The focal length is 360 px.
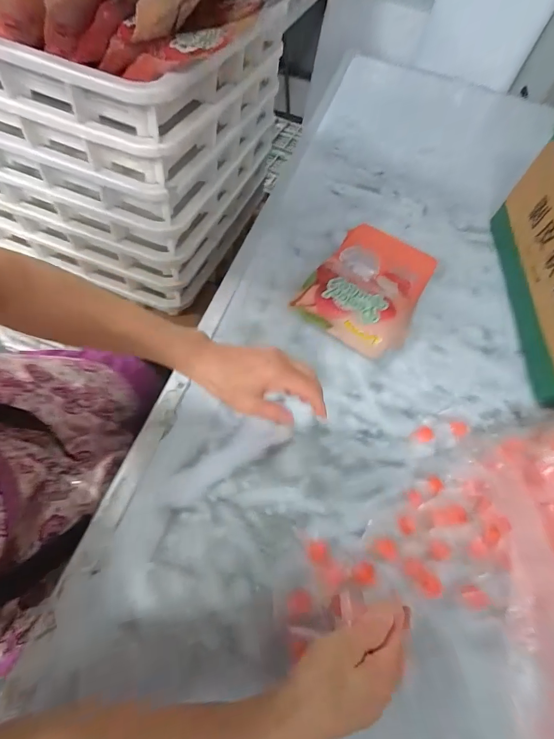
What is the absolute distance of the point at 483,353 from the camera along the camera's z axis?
581 mm

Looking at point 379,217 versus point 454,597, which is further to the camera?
point 379,217

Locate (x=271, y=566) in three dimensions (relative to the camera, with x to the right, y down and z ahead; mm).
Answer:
(-6, 205, 373)

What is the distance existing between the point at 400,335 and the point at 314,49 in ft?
7.260

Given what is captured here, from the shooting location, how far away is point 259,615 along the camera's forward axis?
346mm

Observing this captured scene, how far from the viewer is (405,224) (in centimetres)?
73.2

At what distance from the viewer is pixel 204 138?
0.556 meters

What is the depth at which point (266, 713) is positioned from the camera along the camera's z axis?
242 millimetres

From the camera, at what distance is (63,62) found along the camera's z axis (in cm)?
40.0

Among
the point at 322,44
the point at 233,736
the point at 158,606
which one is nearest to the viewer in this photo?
the point at 233,736

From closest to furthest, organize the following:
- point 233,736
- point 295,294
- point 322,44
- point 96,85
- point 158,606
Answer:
1. point 233,736
2. point 158,606
3. point 96,85
4. point 295,294
5. point 322,44

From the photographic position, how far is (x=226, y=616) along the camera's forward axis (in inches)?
13.54

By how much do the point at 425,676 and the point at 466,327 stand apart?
480mm

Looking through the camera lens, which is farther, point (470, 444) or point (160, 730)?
point (470, 444)

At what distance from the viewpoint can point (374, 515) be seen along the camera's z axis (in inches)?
16.09

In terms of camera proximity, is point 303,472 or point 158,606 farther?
point 303,472

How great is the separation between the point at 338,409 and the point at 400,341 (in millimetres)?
157

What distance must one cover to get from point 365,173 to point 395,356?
48.9cm

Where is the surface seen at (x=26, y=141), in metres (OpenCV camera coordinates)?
(-0.359, -0.326, 0.511)

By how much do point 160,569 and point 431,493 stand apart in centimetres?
30.9

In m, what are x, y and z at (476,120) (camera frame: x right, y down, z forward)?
(0.742, -0.927, 1.330)

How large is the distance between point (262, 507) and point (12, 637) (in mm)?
274

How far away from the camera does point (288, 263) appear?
601 mm
